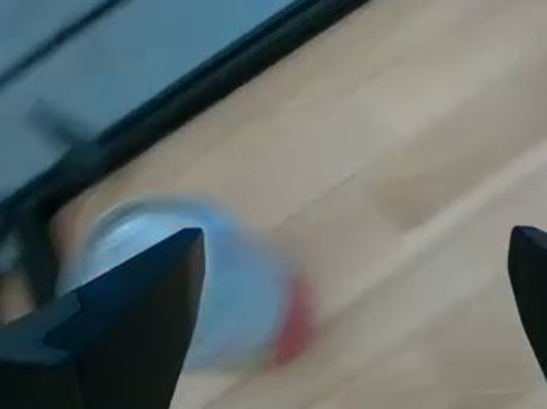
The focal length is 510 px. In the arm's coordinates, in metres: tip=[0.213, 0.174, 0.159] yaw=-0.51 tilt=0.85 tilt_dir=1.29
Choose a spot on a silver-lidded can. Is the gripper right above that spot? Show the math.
Silver-lidded can: pixel (253, 325)
Going straight down, the gripper lands at: (406, 345)
Gap right in the image: about -0.046 m
Gap up in the image: about -0.003 m
Image right, in the arm's axes = (cos(yaw), sin(yaw)) = (cos(-0.51), sin(-0.51)) = (0.873, -0.488)
Image up, in the arm's axes = (-sin(yaw), cos(yaw)) = (0.488, 0.873)
Move = gap right * image right + gap up * image up = -0.046 * (0.873, -0.488) + (-0.003) * (0.488, 0.873) = (-0.042, 0.020) m
Target = tip + move = (0.213, 0.174) + (-0.042, 0.020) = (0.171, 0.194) m
Length of the move = sqrt((-0.042)^2 + 0.020^2) = 0.047 m
Lined up (within 0.02 m)? 0.047 >= 0.02, so no
